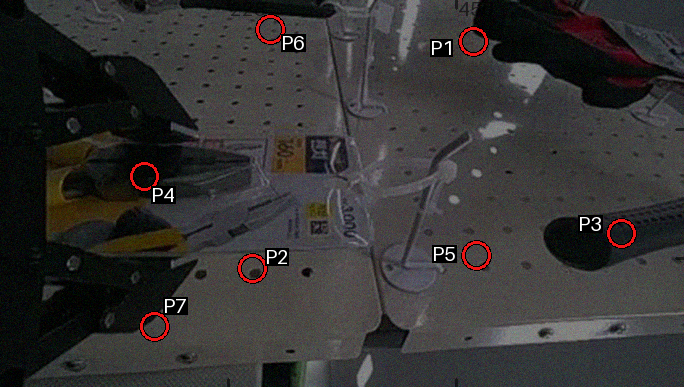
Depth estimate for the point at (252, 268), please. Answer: The point at (252, 268) lies at roughly 196mm from the camera.
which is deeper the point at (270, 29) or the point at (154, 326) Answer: Of the point at (270, 29) and the point at (154, 326), the one farther from the camera is the point at (270, 29).
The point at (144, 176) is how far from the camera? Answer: In camera coordinates, the point at (144, 176) has a depth of 118mm.
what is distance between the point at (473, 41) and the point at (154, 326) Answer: The point at (473, 41) and the point at (154, 326) sit about 511mm from each other.
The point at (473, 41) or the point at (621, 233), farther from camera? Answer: Checking the point at (473, 41) against the point at (621, 233), the farther from the camera turns out to be the point at (473, 41).
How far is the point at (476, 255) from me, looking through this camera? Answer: The camera sees the point at (476, 255) at a depth of 223mm.
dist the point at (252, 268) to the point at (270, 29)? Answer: distance from the point at (252, 268) to the point at (270, 29) is roughly 346mm
